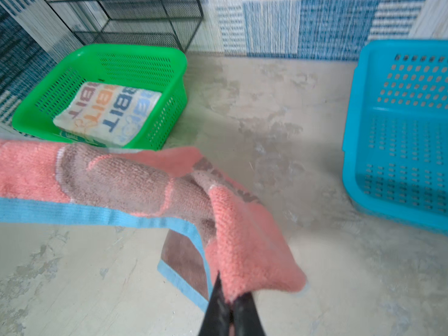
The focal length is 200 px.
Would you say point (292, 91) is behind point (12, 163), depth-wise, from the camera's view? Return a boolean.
true
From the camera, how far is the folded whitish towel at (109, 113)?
46.7 centimetres
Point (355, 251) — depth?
28.2 centimetres
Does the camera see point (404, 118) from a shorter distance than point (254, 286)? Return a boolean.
false
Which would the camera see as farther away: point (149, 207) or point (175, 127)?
point (175, 127)
